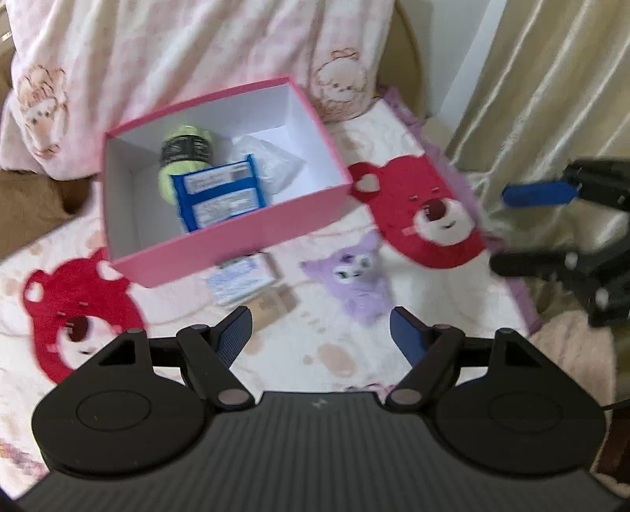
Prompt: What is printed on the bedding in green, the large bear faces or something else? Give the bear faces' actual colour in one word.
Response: Red

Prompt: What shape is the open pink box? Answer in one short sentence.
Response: It is rectangular with an open top.

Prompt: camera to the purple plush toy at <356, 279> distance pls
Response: 0.349 m.

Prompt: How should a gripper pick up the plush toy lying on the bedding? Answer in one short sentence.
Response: Close the jaws gently around its soft body and lift it straight up.

